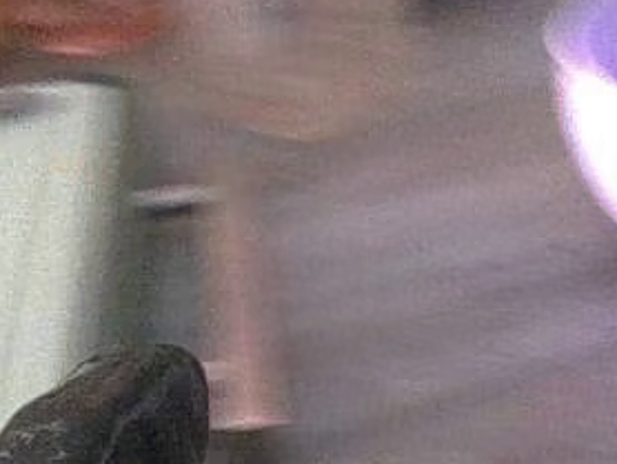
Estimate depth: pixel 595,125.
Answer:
About 212 mm from the camera.
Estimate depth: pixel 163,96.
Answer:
About 383 mm from the camera.
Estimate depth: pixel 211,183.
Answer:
About 287 mm from the camera.
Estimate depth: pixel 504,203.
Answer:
About 288 mm from the camera.
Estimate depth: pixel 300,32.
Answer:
About 323 mm from the camera.
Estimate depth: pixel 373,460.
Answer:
About 196 mm from the camera.
